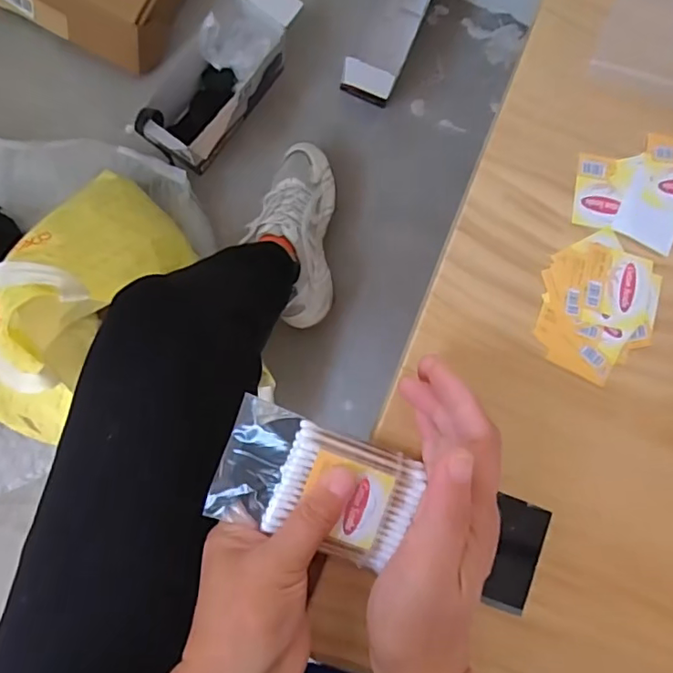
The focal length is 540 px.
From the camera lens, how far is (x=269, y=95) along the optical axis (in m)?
0.832

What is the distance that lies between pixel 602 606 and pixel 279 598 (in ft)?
0.656

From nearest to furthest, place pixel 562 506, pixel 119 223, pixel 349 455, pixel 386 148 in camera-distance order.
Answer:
pixel 349 455 < pixel 562 506 < pixel 119 223 < pixel 386 148

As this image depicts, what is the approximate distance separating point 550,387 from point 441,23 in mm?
789

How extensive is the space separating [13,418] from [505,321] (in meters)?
0.645

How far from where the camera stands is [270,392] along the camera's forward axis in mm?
700

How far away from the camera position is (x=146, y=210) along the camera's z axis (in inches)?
25.90

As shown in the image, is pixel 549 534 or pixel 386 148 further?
pixel 386 148

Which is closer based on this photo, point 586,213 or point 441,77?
point 586,213

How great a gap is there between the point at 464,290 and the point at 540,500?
126 mm

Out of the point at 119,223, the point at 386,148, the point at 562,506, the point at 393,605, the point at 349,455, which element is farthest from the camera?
the point at 386,148

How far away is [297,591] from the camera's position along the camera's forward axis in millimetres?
247

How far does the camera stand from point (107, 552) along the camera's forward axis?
309mm

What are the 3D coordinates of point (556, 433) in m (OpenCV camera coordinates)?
(0.127, 0.056, 0.312)

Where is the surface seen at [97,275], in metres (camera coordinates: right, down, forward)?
(-0.232, -0.059, 0.524)

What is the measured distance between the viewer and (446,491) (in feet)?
0.718

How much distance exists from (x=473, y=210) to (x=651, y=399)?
15.4cm

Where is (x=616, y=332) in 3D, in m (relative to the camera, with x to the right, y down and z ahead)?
(0.163, -0.002, 0.314)

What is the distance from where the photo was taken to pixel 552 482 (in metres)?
0.310

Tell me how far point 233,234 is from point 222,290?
36.5 cm

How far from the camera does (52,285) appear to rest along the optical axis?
46.1 cm

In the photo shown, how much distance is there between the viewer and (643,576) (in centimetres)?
32.0

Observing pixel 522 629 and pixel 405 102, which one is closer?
pixel 522 629
